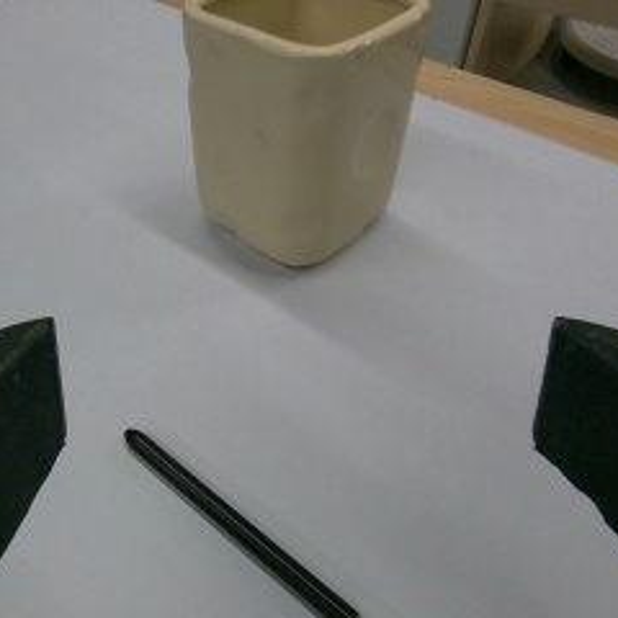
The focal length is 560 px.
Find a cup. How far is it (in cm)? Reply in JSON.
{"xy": [305, 65], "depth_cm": 19.1}
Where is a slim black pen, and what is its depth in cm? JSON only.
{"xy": [305, 585], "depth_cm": 17.3}
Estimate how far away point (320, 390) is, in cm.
22.5
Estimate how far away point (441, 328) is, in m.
0.245
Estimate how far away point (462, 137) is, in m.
0.349
